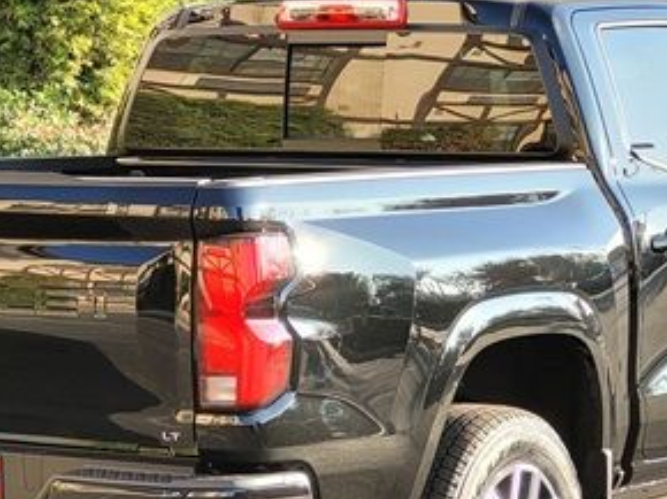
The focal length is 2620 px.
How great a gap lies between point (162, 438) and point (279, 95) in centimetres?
207

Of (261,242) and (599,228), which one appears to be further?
(599,228)

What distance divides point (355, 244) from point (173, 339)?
54cm

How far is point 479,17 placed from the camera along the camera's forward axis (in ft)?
25.0

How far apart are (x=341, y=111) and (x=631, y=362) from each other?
47.2 inches

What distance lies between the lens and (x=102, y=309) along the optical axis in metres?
6.13

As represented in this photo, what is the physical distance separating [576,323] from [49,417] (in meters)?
1.54

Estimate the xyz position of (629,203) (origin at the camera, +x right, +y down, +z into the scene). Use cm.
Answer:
(83, -13, 737)

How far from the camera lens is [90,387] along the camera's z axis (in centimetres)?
618

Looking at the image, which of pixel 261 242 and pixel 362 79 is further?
pixel 362 79

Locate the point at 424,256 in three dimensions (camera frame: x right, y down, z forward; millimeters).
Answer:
(226, 17, 6499)

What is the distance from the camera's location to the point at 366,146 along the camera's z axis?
7.78 m

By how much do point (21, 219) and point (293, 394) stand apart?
77 centimetres

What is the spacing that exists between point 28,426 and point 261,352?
2.12ft

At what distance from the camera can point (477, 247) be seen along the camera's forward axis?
6686mm

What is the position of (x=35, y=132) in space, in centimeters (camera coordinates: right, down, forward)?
(-185, -73, 1633)

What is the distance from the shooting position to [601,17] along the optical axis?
25.2 ft

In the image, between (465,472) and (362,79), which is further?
(362,79)

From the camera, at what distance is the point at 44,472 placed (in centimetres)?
624

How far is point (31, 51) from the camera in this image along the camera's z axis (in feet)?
62.1

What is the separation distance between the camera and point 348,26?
779 centimetres
